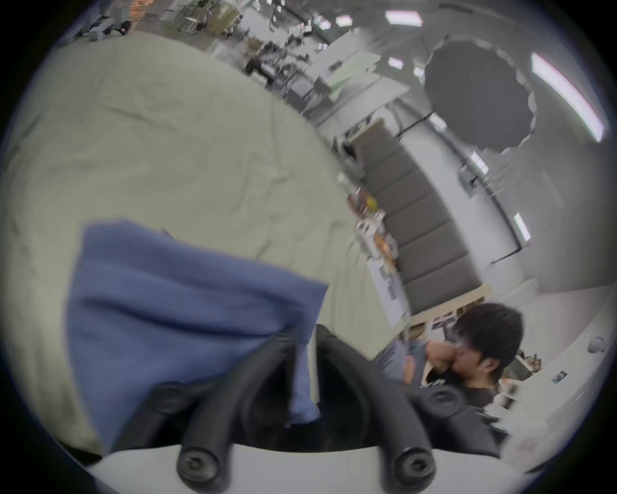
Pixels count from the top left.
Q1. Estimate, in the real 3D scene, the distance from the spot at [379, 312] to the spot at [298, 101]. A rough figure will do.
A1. 5270 millimeters

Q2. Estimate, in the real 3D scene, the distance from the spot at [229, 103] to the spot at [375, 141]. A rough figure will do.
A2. 914 millimeters

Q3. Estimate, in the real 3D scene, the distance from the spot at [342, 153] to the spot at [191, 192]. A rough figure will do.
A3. 859 millimeters

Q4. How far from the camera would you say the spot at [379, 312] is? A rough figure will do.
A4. 422 millimeters

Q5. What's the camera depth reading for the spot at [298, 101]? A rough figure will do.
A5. 3793 millimeters

